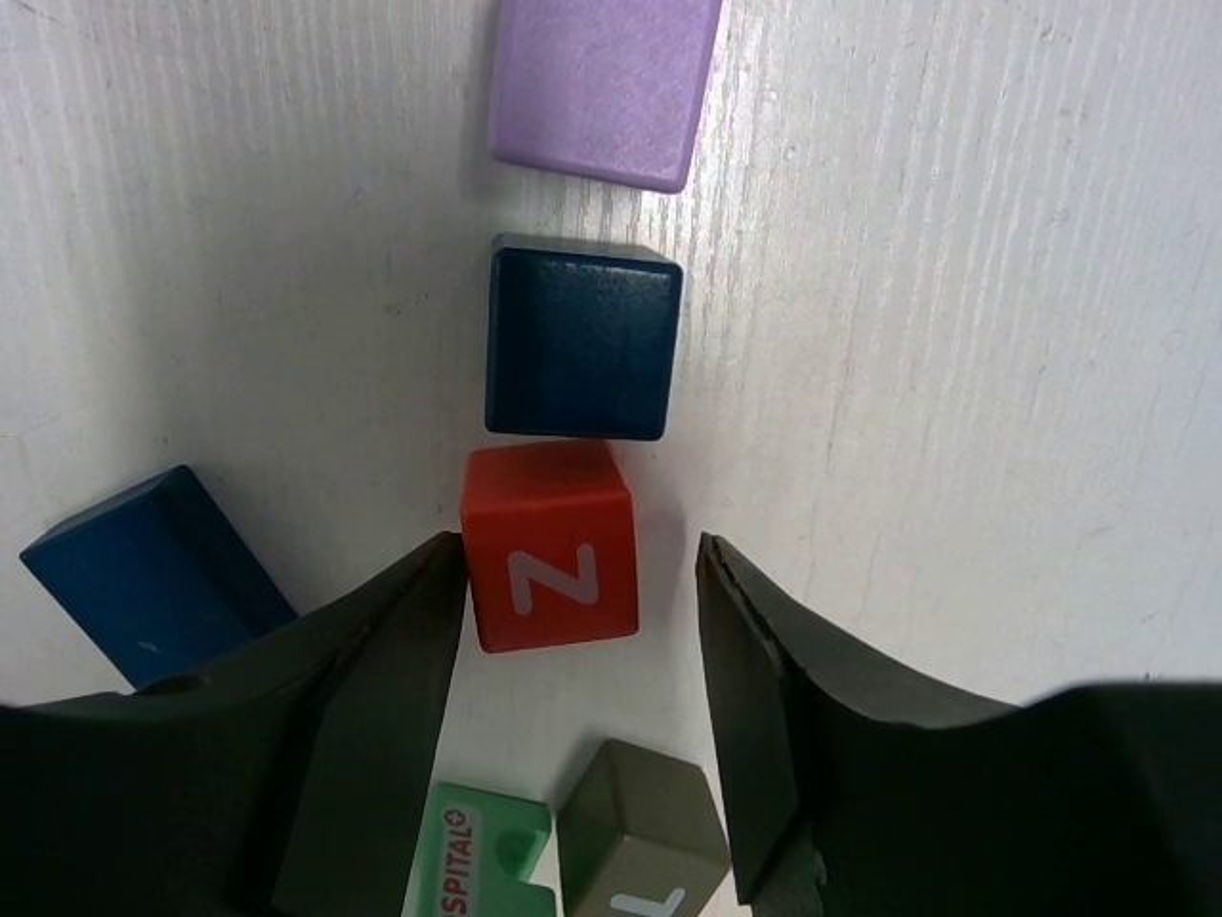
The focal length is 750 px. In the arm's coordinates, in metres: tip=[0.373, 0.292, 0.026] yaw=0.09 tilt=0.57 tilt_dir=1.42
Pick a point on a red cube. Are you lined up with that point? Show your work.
Red cube: pixel (550, 570)
Spot straight below the gripper: (579, 553)
Offset right in the picture ≈ -0.008 m
Offset up in the picture ≈ 0.006 m (measured parallel to the ground, though from here the point appears below the landing spot)
Picture right, in the arm's axes = (cos(yaw), sin(yaw)) = (cos(0.09), sin(0.09)) = (0.996, 0.090)
Picture up, in the arm's axes = (-sin(yaw), cos(yaw)) = (-0.090, 0.996)
Move = offset right · picture right + offset up · picture up = -0.008 · (0.996, 0.090) + 0.006 · (-0.090, 0.996) = (-0.009, 0.005) m
New position = tip + move = (0.373, 0.292) + (-0.009, 0.005) = (0.364, 0.297) m
Length of the move = √((-0.009)² + 0.005²) = 0.010 m
Lined up (within 0.02 m)? 0.010 < 0.02, so yes
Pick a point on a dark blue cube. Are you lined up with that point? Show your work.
Dark blue cube: pixel (583, 342)
Spot straight below the gripper: (579, 553)
Offset right in the picture ≈ -0.002 m
Offset up in the picture ≈ 0.045 m
Picture right, in the arm's axes = (cos(yaw), sin(yaw)) = (cos(0.09), sin(0.09)) = (0.996, 0.090)
Picture up, in the arm's axes = (-sin(yaw), cos(yaw)) = (-0.090, 0.996)
Move = offset right · picture right + offset up · picture up = -0.002 · (0.996, 0.090) + 0.045 · (-0.090, 0.996) = (-0.006, 0.045) m
New position = tip + move = (0.373, 0.292) + (-0.006, 0.045) = (0.367, 0.337) m
Length of the move = √((-0.006)² + 0.045²) = 0.045 m
Lined up (within 0.02 m)? 0.045 ≥ 0.02, so no
